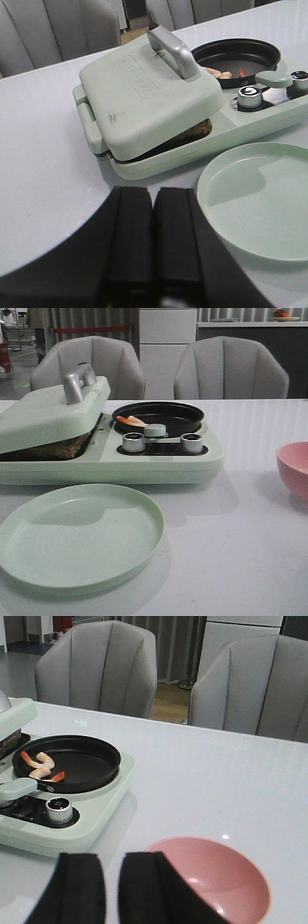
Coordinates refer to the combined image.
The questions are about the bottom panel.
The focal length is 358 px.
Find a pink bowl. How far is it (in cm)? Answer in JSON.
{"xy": [215, 881], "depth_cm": 40.2}
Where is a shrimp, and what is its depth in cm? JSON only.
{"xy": [42, 764], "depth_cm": 55.0}
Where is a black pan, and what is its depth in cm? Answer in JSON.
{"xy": [70, 762], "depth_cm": 58.5}
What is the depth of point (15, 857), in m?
0.465
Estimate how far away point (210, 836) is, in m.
0.516
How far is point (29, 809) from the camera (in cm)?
45.6
